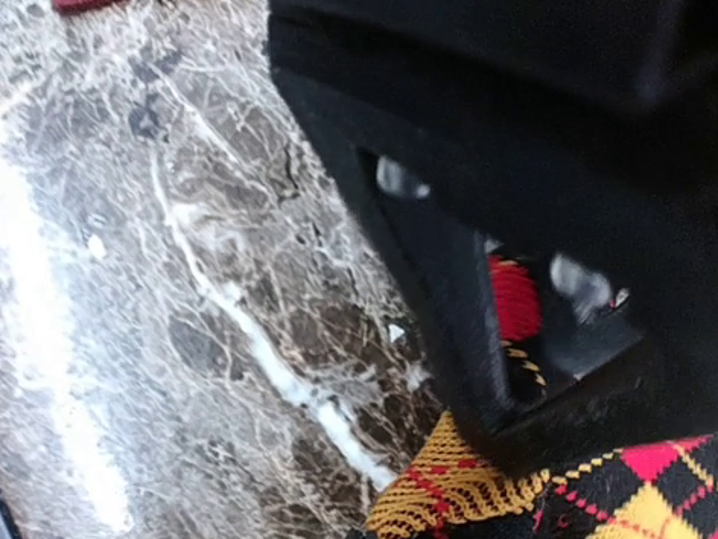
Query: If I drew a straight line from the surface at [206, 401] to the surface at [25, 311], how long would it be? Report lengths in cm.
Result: Approximately 4.4 cm
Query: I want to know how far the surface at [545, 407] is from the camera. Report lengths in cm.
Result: Approximately 7.2 cm
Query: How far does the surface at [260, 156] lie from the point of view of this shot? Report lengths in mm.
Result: Approximately 112 mm
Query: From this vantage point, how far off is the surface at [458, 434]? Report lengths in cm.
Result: Approximately 9.1 cm
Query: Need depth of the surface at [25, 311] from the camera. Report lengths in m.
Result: Approximately 0.095 m
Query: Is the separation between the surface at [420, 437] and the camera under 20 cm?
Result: Yes
